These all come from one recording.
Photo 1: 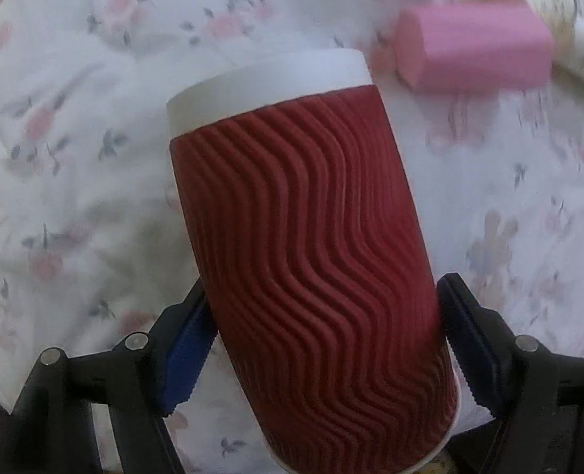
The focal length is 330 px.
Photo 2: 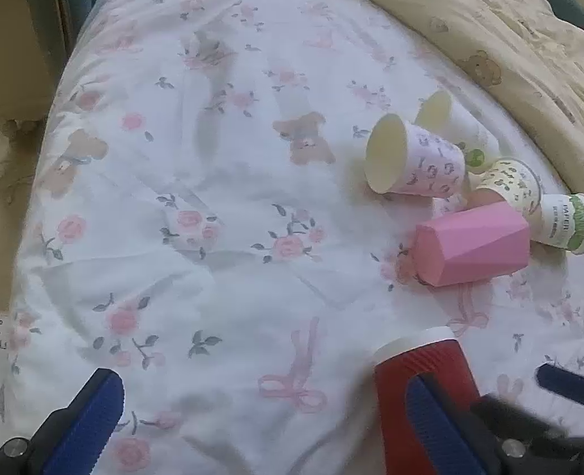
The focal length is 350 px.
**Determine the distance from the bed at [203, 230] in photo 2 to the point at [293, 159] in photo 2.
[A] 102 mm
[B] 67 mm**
A

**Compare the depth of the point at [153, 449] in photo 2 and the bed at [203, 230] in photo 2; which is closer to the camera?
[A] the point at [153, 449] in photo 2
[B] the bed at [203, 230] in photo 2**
A

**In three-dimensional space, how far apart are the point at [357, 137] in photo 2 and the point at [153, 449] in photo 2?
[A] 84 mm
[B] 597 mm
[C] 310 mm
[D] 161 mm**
C

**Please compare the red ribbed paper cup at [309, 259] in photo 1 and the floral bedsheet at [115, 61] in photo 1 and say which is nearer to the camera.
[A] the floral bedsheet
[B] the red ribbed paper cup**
B

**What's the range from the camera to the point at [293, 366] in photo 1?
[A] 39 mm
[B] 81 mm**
B

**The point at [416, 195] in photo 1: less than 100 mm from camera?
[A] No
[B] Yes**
A

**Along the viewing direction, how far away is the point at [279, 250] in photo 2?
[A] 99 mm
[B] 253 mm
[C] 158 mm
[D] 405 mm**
B

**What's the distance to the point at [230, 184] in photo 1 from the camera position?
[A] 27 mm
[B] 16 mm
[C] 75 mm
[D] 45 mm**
C

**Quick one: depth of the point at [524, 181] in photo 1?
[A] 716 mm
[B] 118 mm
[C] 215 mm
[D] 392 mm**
C

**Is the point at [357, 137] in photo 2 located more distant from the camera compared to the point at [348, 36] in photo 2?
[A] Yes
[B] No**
B

